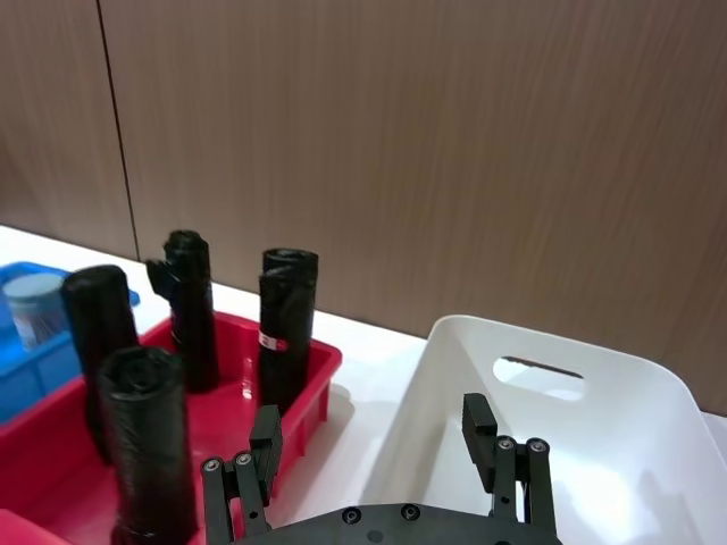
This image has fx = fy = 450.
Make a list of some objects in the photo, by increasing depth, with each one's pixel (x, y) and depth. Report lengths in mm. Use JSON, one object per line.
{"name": "black plastic bag roll", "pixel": [142, 390], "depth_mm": 218}
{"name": "black plastic bag roll", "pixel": [95, 301], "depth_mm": 299}
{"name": "red plastic bin", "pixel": [53, 480], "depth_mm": 334}
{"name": "black plastic bag roll", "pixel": [287, 279], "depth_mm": 353}
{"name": "white plastic bin", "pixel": [635, 460], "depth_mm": 364}
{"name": "blue plastic bin", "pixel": [26, 377], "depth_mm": 367}
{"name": "black plastic bag roll", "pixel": [183, 279], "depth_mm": 385}
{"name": "clear plastic container", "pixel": [35, 304], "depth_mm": 431}

